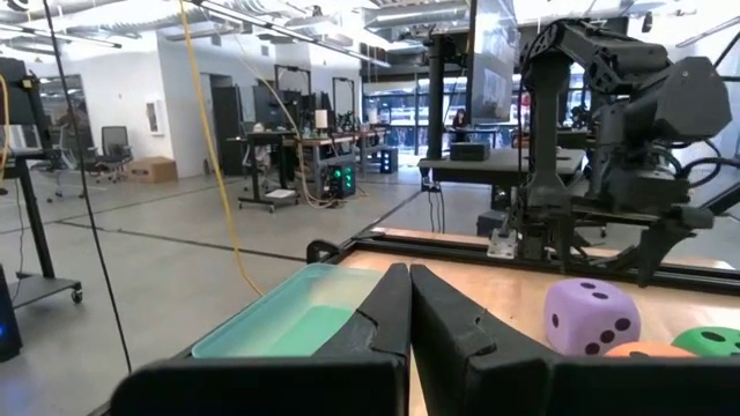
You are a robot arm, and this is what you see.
how far is the purple die at (592, 316) off the gripper centerline, left or right?
A: 236 millimeters left
B: 236 millimeters right

B

Side of the green die at (710, 341) with respect to the end effector: left or right?
A: left
B: right

B

Forward distance along the gripper's axis, fingertips to the purple die at (592, 316)?
A: 429 millimeters
B: 257 millimeters

B

